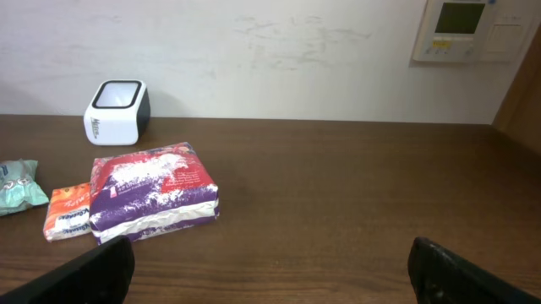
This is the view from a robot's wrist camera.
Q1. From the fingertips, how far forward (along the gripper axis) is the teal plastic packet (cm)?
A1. Along the tool axis, the teal plastic packet sits beyond the tool tip by 18.5 cm.

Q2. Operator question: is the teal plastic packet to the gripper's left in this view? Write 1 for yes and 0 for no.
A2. 1

